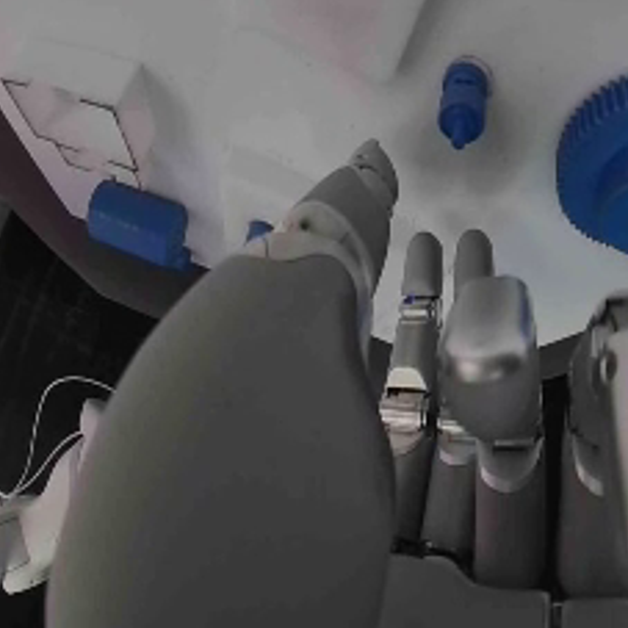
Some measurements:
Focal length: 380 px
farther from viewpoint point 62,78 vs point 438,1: Point 62,78.
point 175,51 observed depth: 0.12 m.
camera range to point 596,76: 0.08 m.
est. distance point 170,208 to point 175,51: 0.10 m.
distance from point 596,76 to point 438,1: 0.05 m.
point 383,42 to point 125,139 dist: 0.11 m.
